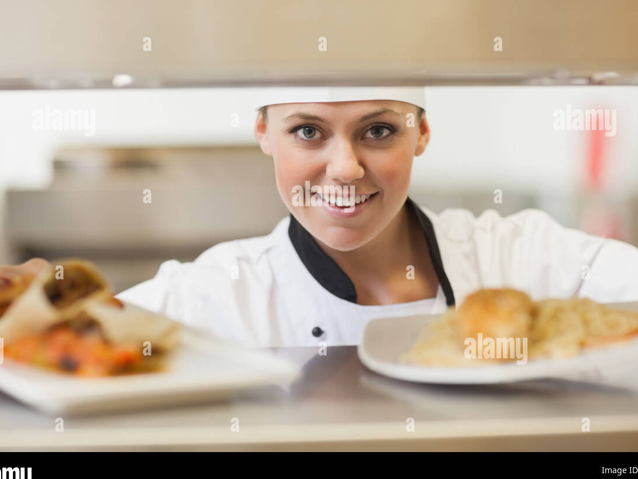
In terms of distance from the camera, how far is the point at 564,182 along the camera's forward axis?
57.8 inches

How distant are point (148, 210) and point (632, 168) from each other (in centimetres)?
145

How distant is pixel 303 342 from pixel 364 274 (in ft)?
0.56

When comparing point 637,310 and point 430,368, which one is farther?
point 637,310

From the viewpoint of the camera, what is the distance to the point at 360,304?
1.06 meters

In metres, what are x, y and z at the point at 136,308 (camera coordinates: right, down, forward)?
(-0.16, 0.06, 0.53)

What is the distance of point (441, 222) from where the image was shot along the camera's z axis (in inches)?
44.4

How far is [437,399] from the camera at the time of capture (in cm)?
46

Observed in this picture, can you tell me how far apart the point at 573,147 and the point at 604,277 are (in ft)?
2.24

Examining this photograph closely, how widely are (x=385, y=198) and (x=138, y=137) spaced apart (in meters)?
1.12

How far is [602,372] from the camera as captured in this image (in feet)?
1.67

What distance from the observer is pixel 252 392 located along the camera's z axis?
48cm

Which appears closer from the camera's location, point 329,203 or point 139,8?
point 139,8

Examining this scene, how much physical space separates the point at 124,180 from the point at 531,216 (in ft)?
4.01

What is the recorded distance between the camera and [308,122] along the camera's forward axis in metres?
0.75

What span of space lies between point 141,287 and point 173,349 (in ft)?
1.83

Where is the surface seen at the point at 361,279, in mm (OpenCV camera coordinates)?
(78, 73, 1094)

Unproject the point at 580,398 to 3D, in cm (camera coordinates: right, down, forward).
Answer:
(20, 12, 46)

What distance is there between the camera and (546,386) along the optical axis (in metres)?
0.49

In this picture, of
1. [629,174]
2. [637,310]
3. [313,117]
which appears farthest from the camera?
[629,174]

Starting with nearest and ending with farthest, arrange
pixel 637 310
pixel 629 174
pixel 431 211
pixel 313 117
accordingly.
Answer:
pixel 637 310 < pixel 313 117 < pixel 431 211 < pixel 629 174

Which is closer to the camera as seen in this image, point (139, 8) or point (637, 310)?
point (139, 8)
